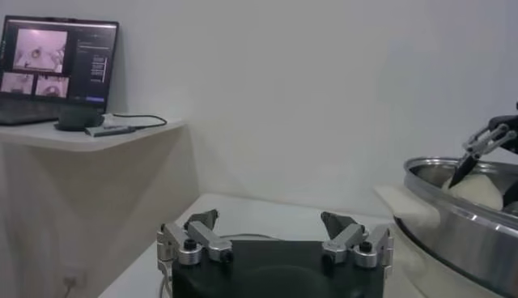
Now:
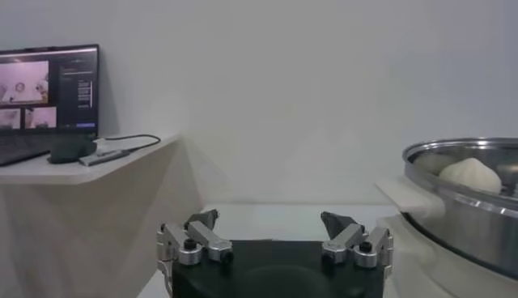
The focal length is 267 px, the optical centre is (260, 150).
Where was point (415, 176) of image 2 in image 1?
[415, 186]
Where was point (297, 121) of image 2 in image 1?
[303, 122]
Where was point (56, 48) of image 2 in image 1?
[76, 20]
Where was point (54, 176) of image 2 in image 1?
[59, 141]
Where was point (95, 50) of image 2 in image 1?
[114, 27]
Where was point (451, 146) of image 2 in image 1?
[452, 165]
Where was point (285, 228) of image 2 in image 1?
[278, 226]
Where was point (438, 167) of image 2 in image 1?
[439, 181]
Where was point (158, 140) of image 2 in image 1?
[164, 122]
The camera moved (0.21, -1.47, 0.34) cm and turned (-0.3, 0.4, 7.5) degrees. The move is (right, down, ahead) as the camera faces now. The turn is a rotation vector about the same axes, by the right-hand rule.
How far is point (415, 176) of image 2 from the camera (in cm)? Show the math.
Same point in image 1: (415, 186)
Lens distortion: small
With the camera's turn undone = (415, 186) rotated by (0.3, -0.4, -7.5) degrees = (416, 164)
Shift in y = 164 - 176 = -12 px
Pixels from centre = 164 - 150 = 14 px
Depth = (focal length · move down - pixels from centre · move ahead) / shift = (267 · (-1.47) - 14 · 0.34) / (-12) = (-392.49 - 4.76) / (-12) = -397.25 / (-12) = 33.1 cm
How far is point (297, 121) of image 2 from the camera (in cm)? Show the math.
Same point in image 1: (303, 122)
Lens distortion: small
With the camera's turn undone = (303, 122) rotated by (0.3, -0.4, -7.5) degrees = (297, 115)
Shift in y = 115 - 121 = -6 px, too small to triangulate
Depth by eye ≈ 69.2 cm
